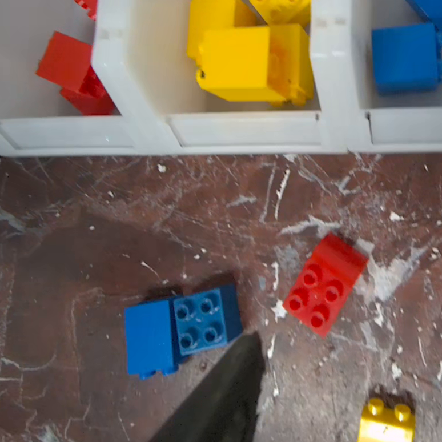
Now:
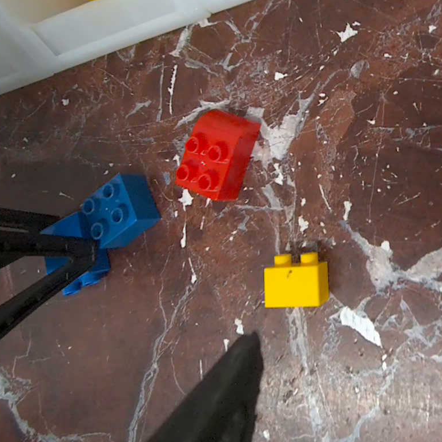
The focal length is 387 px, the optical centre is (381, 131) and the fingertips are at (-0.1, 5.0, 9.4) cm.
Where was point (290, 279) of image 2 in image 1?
[386, 436]
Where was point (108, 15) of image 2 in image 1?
[249, 129]
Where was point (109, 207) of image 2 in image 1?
[202, 320]
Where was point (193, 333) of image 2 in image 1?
out of view
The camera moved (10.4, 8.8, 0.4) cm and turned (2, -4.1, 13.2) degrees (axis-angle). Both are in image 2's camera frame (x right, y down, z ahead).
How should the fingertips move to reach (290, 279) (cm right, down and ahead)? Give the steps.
In image 1: (386, 436)
Lens distortion: small
Without the rotation = (386, 436) rotated by (-2, 4.1, -13.2) degrees = (488, 449)
Parallax in x = 488 - 290 = 198 px
Pixels from centre = 488 - 381 = 107 px
Depth = (focal length · move right - pixels from centre · move ahead) / parallax = (387 · 10.4 - 107 · 0.4) / 198 = (4024.8 - 42.8) / 198 = 3982 / 198 = 20.1 cm
Right of the camera ≈ -4.7 cm
Down from the camera ≈ 7.2 cm
Offset = (right, down, depth) - fingertips = (-4.7, 7.2, 20.1) - (-0.1, 5.0, 9.4) = (-4.6, 2.2, 10.7) cm
Would closing now pinch that exact spot? no
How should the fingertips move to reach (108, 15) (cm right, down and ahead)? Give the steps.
In image 1: (249, 129)
Lens distortion: small
Without the rotation = (249, 129) rotated by (-2, 4.1, -13.2) degrees = (283, 169)
Parallax in x = 283 - 108 = 175 px
Pixels from centre = 283 - 381 = -98 px
Depth = (focal length · move right - pixels from centre · move ahead) / parallax = (387 · 10.4 - (-98) · 0.4) / 175 = (4024.8 - (-39.2)) / 175 = 4064 / 175 = 23.2 cm
Right of the camera ≈ -16.4 cm
Down from the camera ≈ -6.6 cm
Offset = (right, down, depth) - fingertips = (-16.4, -6.6, 23.2) - (-0.1, 5.0, 9.4) = (-16.3, -11.6, 13.8) cm
Would closing now pinch that exact spot? no
